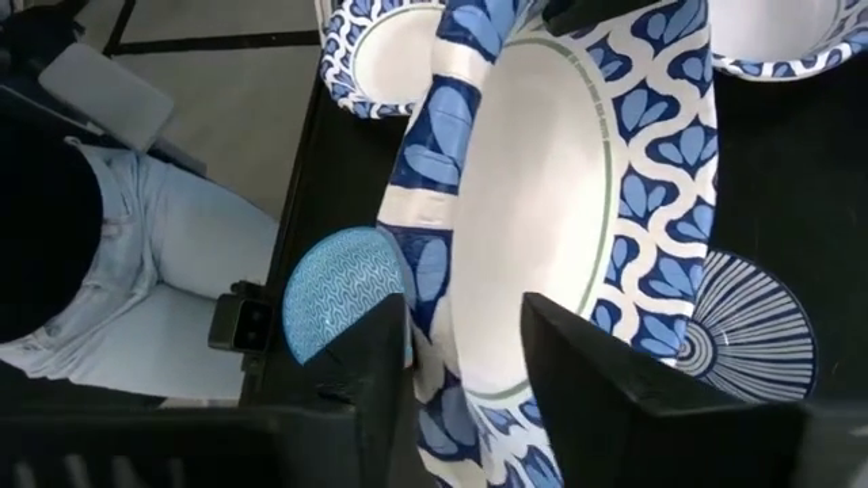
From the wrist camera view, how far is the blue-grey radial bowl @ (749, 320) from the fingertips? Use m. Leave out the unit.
0.272
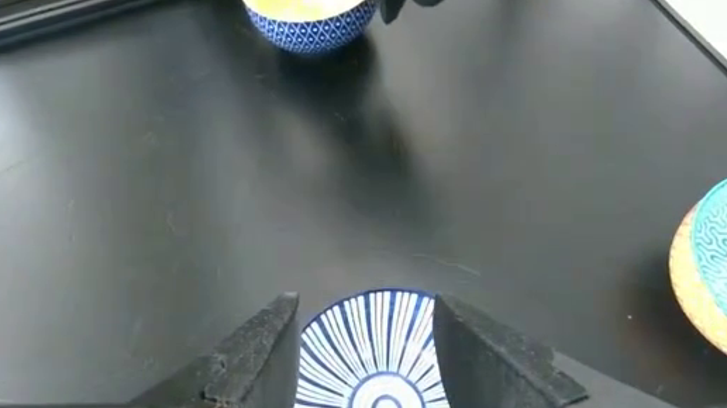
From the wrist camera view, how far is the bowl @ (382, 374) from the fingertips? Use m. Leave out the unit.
0.179
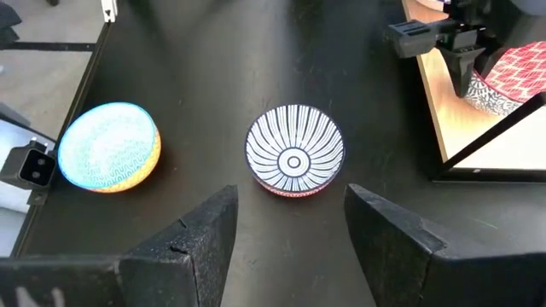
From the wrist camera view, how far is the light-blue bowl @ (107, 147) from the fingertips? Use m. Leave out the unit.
0.354
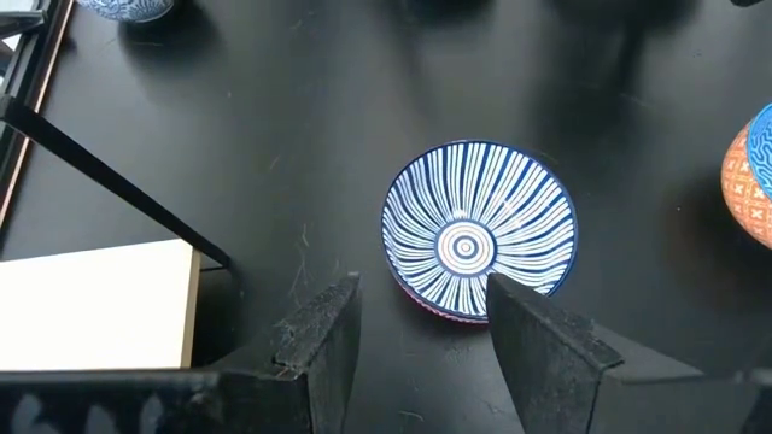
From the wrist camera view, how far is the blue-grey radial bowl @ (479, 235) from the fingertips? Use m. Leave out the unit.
0.184
